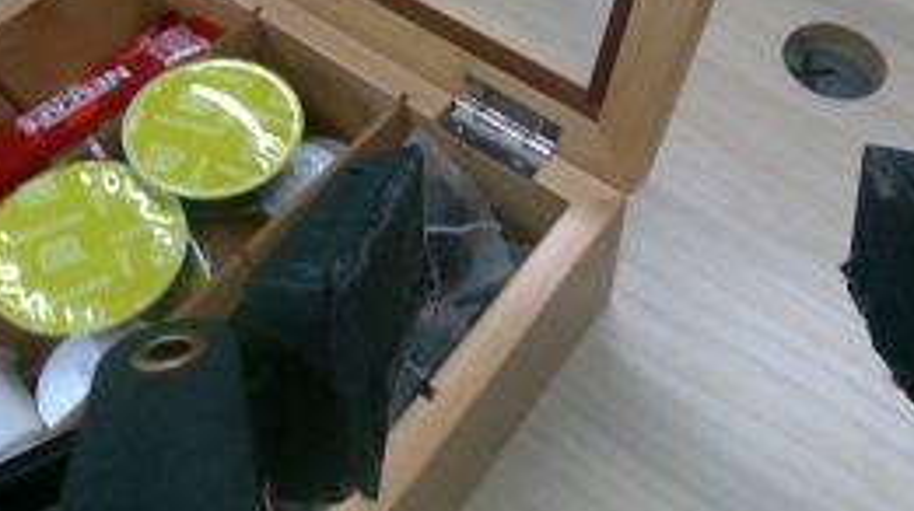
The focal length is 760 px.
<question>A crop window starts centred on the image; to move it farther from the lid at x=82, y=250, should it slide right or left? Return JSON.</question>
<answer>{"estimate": "right"}</answer>
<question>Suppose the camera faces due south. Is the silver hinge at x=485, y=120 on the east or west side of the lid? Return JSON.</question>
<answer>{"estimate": "west"}</answer>
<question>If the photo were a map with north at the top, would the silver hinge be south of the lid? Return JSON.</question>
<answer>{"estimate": "no"}</answer>
